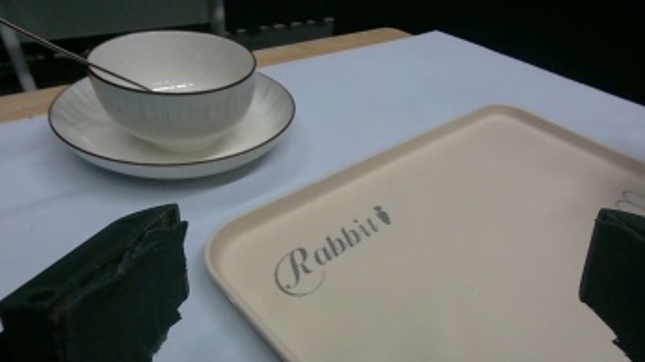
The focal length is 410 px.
Width across the white bowl, please. 10.1 centimeters
How much distance lies between the white bowl seen at (194, 67) and the white saucer seen at (90, 132), point to point? 9.5 centimeters
